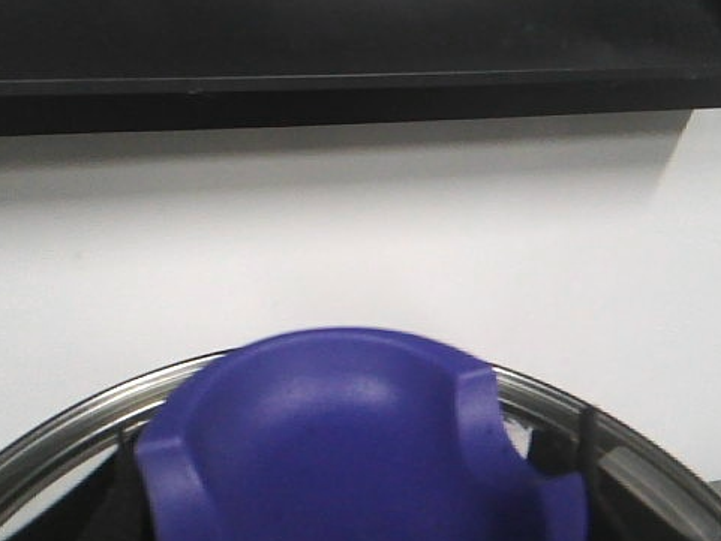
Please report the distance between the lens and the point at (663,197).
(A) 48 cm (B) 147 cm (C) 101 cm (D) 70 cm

A

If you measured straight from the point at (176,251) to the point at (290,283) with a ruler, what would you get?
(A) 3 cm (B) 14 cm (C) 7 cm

C

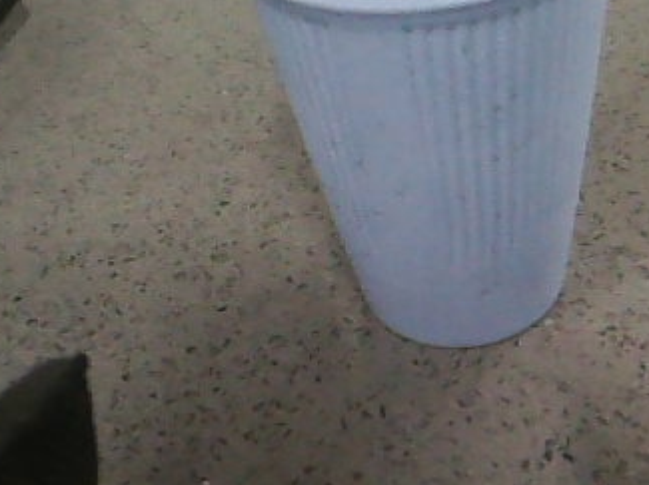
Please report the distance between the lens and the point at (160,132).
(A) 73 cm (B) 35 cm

B

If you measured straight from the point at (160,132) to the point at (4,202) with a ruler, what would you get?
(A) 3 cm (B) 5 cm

B

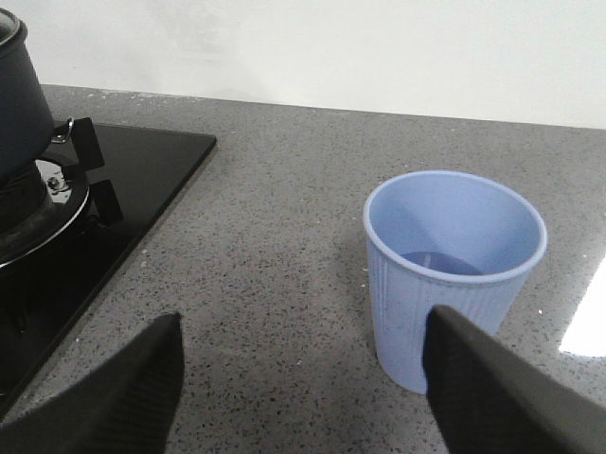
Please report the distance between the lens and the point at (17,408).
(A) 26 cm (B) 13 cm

A

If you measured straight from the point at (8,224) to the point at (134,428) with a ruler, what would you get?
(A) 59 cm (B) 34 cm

B

